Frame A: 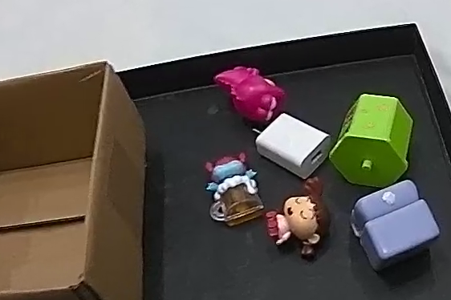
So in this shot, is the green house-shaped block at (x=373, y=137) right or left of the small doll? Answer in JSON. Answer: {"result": "right"}
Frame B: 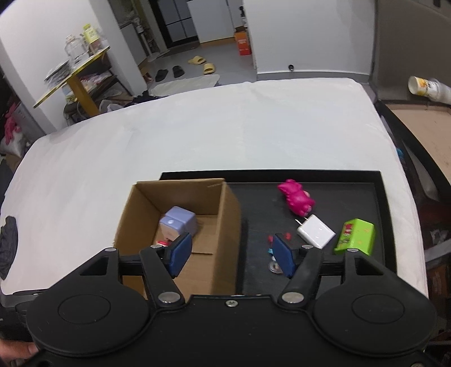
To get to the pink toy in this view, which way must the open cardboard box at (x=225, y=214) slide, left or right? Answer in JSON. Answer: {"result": "right"}
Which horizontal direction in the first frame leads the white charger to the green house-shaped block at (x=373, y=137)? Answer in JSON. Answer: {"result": "right"}
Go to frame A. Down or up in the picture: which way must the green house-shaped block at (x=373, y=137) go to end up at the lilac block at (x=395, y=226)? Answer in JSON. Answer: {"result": "down"}
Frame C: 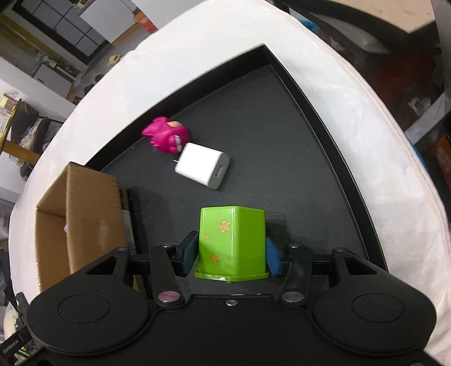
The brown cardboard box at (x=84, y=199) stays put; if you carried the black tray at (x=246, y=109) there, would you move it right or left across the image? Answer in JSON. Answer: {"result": "left"}
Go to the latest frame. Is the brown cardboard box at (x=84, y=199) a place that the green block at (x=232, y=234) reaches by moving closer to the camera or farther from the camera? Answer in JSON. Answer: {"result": "farther"}
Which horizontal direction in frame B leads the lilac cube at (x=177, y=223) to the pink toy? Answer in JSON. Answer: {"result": "right"}
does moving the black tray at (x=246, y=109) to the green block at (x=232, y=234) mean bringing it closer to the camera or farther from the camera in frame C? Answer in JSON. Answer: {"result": "closer"}
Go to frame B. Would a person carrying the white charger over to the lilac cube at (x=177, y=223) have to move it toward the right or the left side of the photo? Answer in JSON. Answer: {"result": "left"}
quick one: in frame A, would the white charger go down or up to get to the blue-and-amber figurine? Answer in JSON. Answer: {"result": "down"}
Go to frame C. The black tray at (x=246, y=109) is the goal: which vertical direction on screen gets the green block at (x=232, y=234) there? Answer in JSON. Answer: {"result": "up"}
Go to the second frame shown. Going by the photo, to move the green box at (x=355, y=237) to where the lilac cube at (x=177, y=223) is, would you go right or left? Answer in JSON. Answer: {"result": "left"}
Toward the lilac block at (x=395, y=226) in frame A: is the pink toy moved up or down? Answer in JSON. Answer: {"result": "down"}
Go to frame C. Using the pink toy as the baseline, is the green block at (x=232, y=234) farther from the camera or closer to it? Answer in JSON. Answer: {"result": "closer"}
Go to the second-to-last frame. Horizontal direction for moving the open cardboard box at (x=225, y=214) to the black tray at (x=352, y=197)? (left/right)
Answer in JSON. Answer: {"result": "right"}
